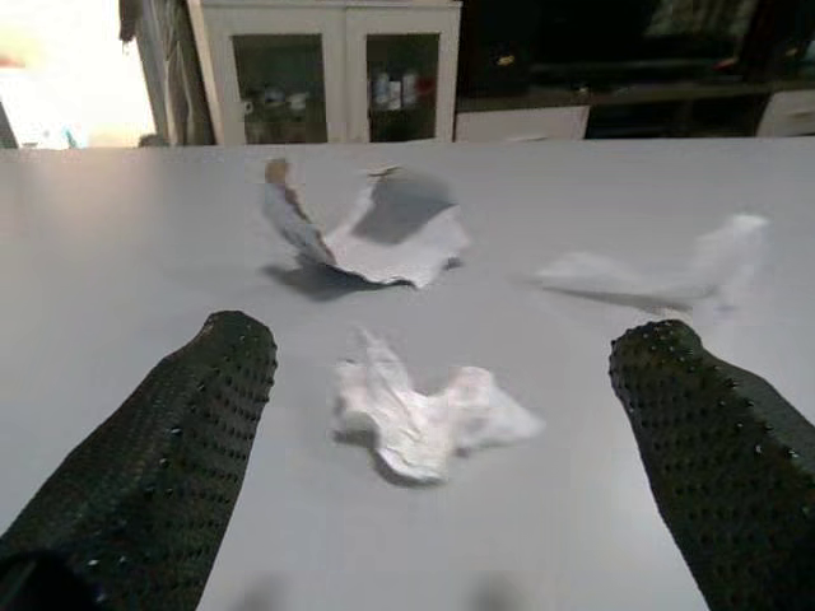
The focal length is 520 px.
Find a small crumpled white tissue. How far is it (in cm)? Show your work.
Location: (425, 413)
Endpoints: (336, 390), (508, 443)
Apparent size = sqrt((508 - 336)^2 + (443 - 390)^2) = 180 px
Physical size ≈ 8.6 cm
Depth = focal length * physical size / apparent size = 520 * 8.6 / 180 = 24.8 cm
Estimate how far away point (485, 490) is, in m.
0.217
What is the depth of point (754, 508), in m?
0.066
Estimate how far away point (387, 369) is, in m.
0.238
